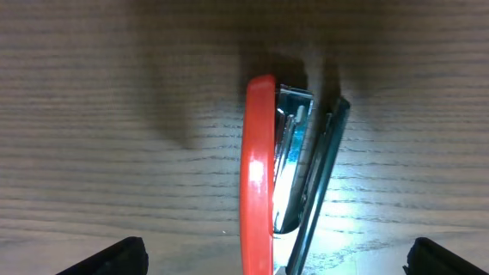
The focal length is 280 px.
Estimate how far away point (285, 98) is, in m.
0.105
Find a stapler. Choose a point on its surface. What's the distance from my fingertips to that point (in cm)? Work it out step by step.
Where the fingertips would meet: pixel (270, 253), depth ~ 9.5 cm
Stapler: pixel (283, 192), depth ~ 12.1 cm
Ahead = object depth - fingertip depth = 12.1 - 9.5 = 2.6 cm
Right of the fingertips ~ 0.5 cm
Down from the fingertips ~ -1.8 cm
Total distance = sqrt(ahead**2 + right**2 + down**2) = sqrt(2.6**2 + 0.5**2 + (-1.8)**2) = 3.2 cm
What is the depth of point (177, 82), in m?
0.121
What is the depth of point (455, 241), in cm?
15.2
